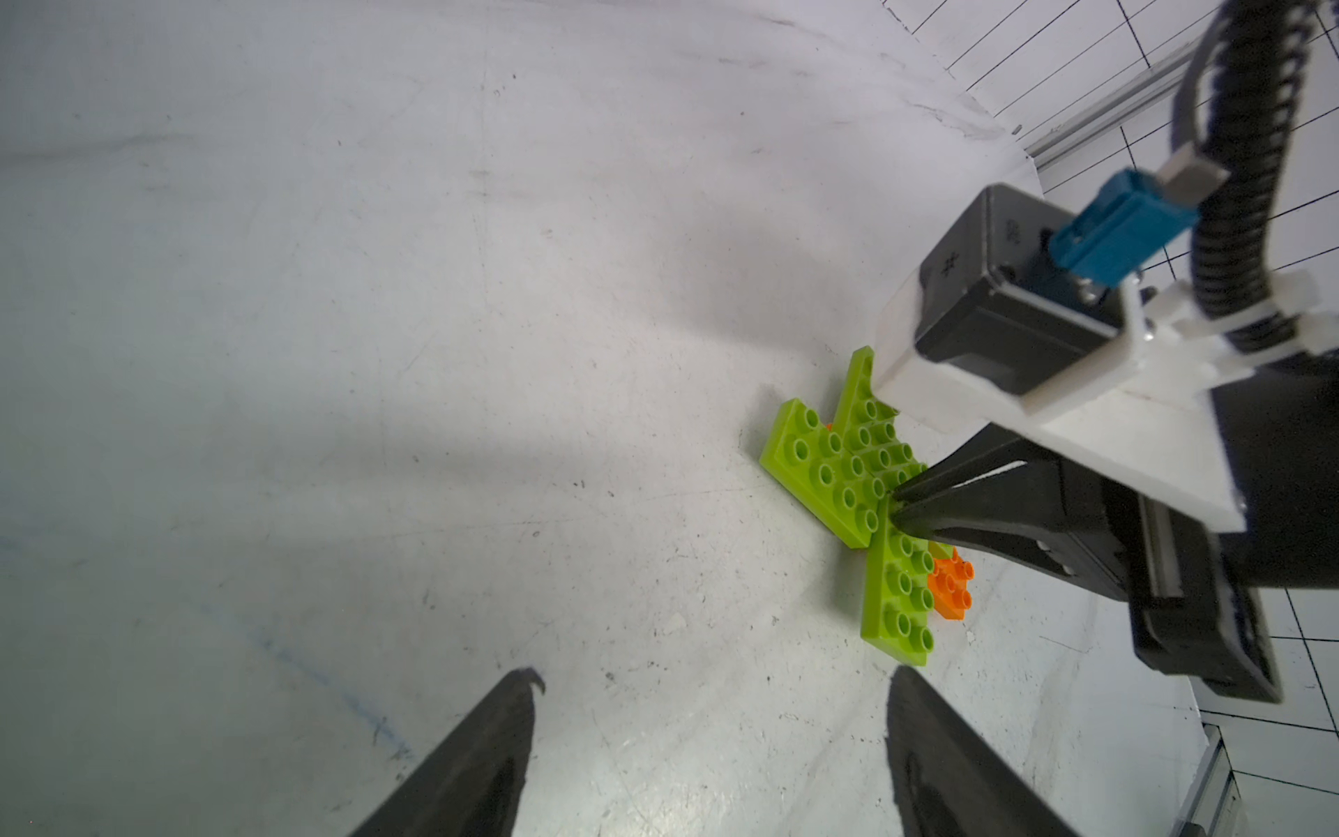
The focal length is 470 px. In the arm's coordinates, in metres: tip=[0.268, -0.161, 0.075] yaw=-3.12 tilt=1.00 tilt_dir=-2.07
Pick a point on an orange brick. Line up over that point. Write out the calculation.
Orange brick: pixel (952, 582)
Going straight down, the gripper lands at: (566, 658)
Offset right in the picture ~ 0.202 m
Offset up in the picture ~ 0.023 m
Picture right, in the arm's axes = (cos(yaw), sin(yaw)) = (cos(-3.12), sin(-3.12)) = (-1.000, -0.022)
Picture up, in the arm's axes = (-sin(yaw), cos(yaw)) = (0.022, -1.000)
Move = offset right * picture right + offset up * picture up = 0.202 * (-1.000, -0.022) + 0.023 * (0.022, -1.000) = (-0.201, -0.027) m
Target = tip + move = (0.268, -0.161) + (-0.201, -0.027) = (0.067, -0.188) m
Distance to move = sqrt((-0.201)**2 + (-0.027)**2) = 0.203 m
Lined up already (within 0.02 m)? 0.203 >= 0.02, so no
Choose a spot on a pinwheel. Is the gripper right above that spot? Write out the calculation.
Pinwheel: pixel (846, 464)
Going straight down, the gripper lands at: (566, 658)
Offset right in the picture ~ 0.112 m
Offset up in the picture ~ 0.067 m
Picture right, in the arm's axes = (cos(yaw), sin(yaw)) = (cos(-3.12), sin(-3.12)) = (-1.000, -0.022)
Picture up, in the arm's axes = (-sin(yaw), cos(yaw)) = (0.022, -1.000)
Move = offset right * picture right + offset up * picture up = 0.112 * (-1.000, -0.022) + 0.067 * (0.022, -1.000) = (-0.111, -0.069) m
Target = tip + move = (0.268, -0.161) + (-0.111, -0.069) = (0.157, -0.230) m
Distance to move = sqrt((-0.111)**2 + (-0.069)**2) = 0.131 m
Lined up (within 0.02 m)? 0.131 >= 0.02, so no
